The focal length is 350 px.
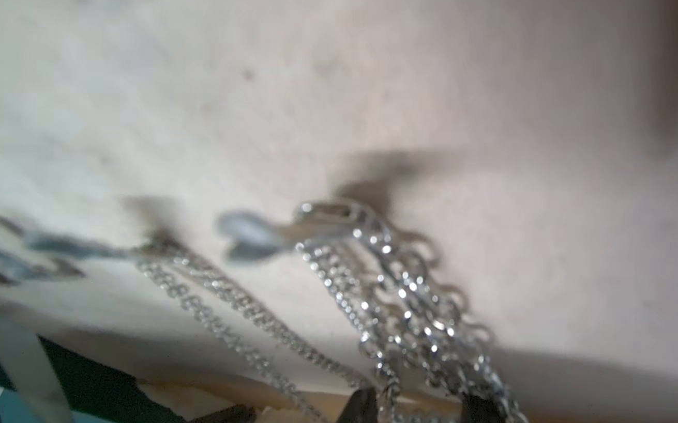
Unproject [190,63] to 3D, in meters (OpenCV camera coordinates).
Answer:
(-0.016, -0.015, 0.042)

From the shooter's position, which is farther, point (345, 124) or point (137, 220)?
point (137, 220)

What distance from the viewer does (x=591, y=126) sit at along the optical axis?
0.03m

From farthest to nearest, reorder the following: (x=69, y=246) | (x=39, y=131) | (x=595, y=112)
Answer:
(x=69, y=246) > (x=39, y=131) > (x=595, y=112)

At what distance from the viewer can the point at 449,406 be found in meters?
0.09

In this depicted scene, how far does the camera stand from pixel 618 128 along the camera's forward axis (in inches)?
1.28

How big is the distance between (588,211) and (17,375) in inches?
6.78

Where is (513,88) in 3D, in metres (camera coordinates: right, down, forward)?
(0.018, -0.012, 0.034)

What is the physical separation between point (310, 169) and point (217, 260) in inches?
1.36

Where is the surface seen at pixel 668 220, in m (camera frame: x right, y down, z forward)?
(0.041, 0.001, 0.036)

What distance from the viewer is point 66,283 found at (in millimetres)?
102

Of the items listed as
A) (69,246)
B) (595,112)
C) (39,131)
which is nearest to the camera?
(595,112)

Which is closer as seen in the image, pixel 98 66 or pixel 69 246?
pixel 98 66

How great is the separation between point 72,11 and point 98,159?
2.1 centimetres

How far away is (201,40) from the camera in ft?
0.13

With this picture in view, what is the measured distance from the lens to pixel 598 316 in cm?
5.0

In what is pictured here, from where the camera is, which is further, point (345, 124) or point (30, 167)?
point (30, 167)

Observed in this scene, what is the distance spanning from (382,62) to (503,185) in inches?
0.80

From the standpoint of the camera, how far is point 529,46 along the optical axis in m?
0.03

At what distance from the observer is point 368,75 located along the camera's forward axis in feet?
0.12

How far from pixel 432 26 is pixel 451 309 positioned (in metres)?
0.05

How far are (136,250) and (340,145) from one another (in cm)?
5.5

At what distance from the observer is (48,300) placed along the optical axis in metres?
0.12
